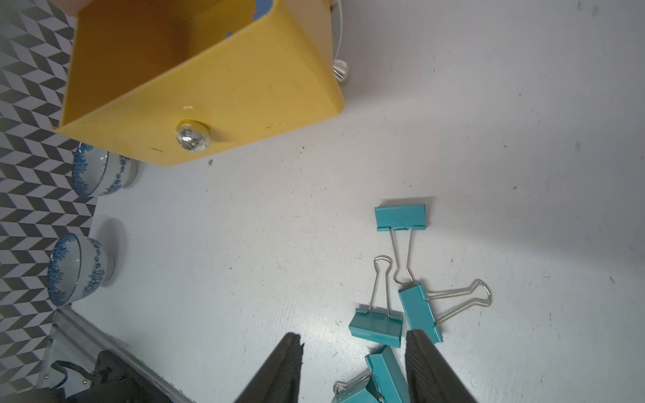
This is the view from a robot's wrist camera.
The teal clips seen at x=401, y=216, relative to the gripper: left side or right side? right
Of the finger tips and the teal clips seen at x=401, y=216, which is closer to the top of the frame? the teal clips seen at x=401, y=216
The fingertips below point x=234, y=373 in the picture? no
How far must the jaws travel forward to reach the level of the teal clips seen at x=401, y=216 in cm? 14
